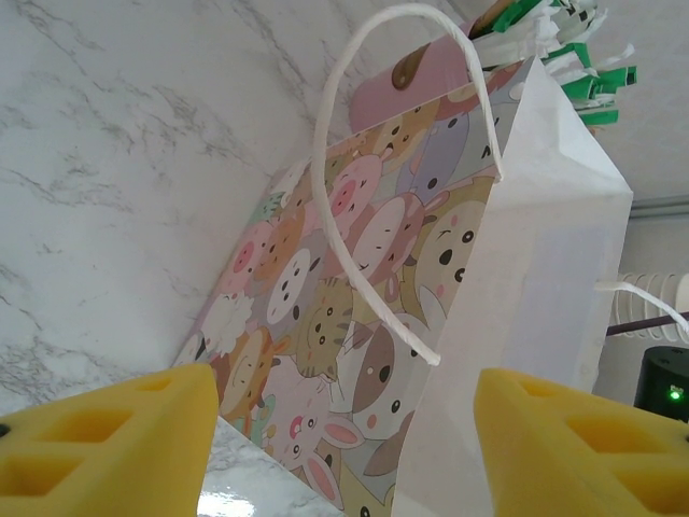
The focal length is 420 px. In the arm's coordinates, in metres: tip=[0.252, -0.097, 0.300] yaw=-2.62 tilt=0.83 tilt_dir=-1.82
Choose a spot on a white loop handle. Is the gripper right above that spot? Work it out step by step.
White loop handle: at (383, 312)
Spot straight below the gripper: (126, 307)
Gap right in the picture ~ 0.030 m
Gap up in the picture ~ 0.015 m
Picture right, in the arm's axes = (cos(yaw), sin(yaw)) = (cos(-2.62), sin(-2.62)) = (-0.867, -0.498)
Picture up, in the arm's axes = (-sin(yaw), cos(yaw)) = (0.498, -0.867)
Move = gap right * picture right + gap up * picture up = 0.030 * (-0.867, -0.498) + 0.015 * (0.498, -0.867) = (-0.019, -0.028) m
New position = tip + move = (0.252, -0.097) + (-0.019, -0.028) = (0.233, -0.125) m
Length of the move = sqrt((-0.019)**2 + (-0.028)**2) = 0.034 m
Lined up (within 0.02 m)? 0.034 >= 0.02, so no
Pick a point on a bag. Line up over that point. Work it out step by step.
Bag: at (324, 372)
Spot straight below the gripper: (126, 307)
Gap right in the picture ~ 0.051 m
Gap up in the picture ~ -0.018 m
Picture right, in the arm's axes = (cos(yaw), sin(yaw)) = (cos(-2.62), sin(-2.62)) = (-0.867, -0.498)
Picture up, in the arm's axes = (-sin(yaw), cos(yaw)) = (0.498, -0.867)
Move = gap right * picture right + gap up * picture up = 0.051 * (-0.867, -0.498) + (-0.018) * (0.498, -0.867) = (-0.053, -0.010) m
New position = tip + move = (0.252, -0.097) + (-0.053, -0.010) = (0.199, -0.107) m
Length of the move = sqrt((-0.053)**2 + (-0.010)**2) = 0.054 m
Lined up to begin with (within 0.02 m)? 0.054 >= 0.02, so no
